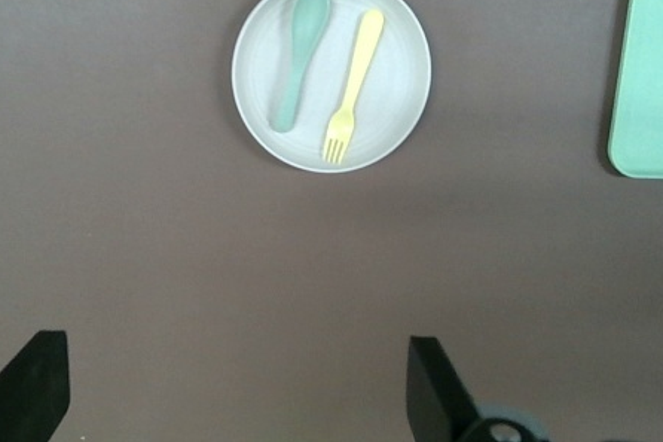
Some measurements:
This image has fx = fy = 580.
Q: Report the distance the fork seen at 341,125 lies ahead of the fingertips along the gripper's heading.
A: Approximately 0.439 m
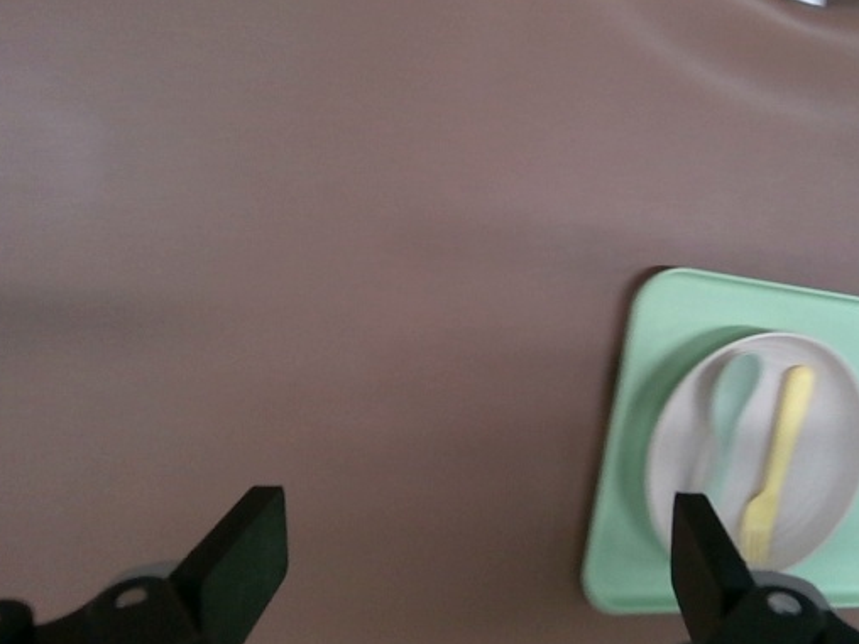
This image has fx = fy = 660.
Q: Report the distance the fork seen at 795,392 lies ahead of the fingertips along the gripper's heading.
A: Approximately 0.341 m
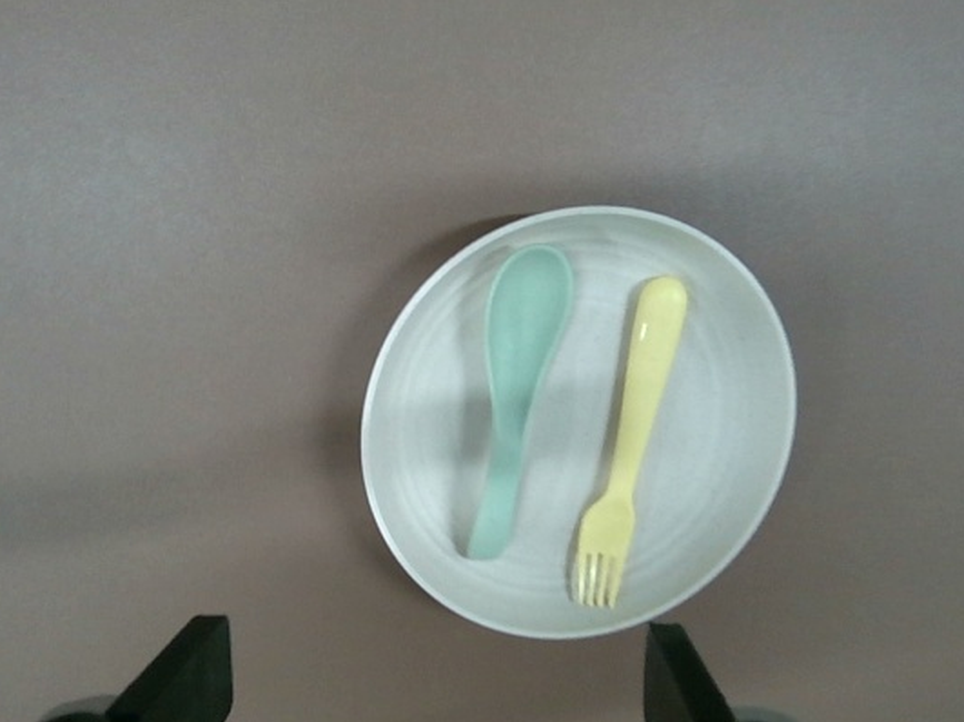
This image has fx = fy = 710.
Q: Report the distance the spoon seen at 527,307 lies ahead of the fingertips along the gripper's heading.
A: Approximately 0.142 m
